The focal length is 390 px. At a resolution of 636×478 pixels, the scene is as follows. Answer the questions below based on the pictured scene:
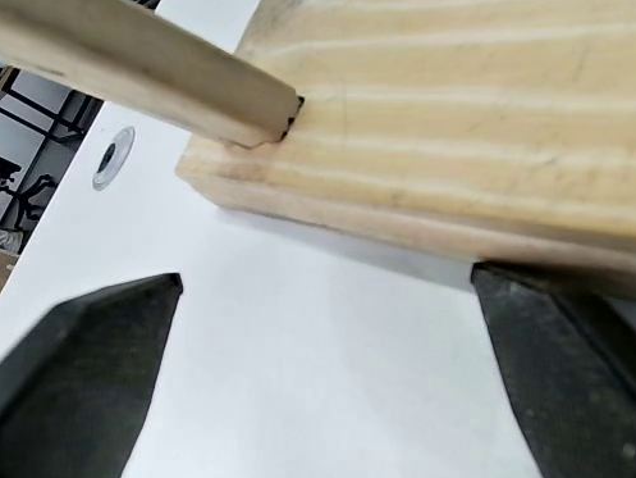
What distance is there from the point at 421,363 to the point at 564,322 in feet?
0.150

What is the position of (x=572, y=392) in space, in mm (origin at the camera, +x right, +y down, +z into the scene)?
(39, 24, 60)

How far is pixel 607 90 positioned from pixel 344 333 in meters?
0.084

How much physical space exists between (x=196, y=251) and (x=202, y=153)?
49mm

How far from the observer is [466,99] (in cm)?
9.2

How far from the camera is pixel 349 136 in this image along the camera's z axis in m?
0.111

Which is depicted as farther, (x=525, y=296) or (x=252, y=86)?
(x=252, y=86)

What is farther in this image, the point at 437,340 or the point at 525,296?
the point at 437,340

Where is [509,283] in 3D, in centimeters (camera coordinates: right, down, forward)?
(3.7, 0.9, 7.7)

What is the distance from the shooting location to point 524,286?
0.074 meters

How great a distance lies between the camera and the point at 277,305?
0.459ft

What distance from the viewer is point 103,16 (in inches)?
3.71

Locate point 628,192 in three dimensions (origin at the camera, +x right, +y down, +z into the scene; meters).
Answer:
(0.050, -0.007, 0.066)

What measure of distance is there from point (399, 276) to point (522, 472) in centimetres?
5.5

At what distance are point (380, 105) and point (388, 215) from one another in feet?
0.103

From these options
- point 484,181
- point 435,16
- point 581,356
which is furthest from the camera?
point 435,16

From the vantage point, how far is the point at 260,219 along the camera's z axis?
16.7 cm

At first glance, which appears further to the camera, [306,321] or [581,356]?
[306,321]

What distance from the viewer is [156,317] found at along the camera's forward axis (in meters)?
0.081

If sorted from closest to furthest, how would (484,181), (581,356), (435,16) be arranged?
(581,356), (484,181), (435,16)

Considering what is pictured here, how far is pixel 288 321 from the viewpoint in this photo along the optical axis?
0.134 metres

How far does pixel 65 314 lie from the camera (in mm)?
60

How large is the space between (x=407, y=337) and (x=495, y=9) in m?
0.085
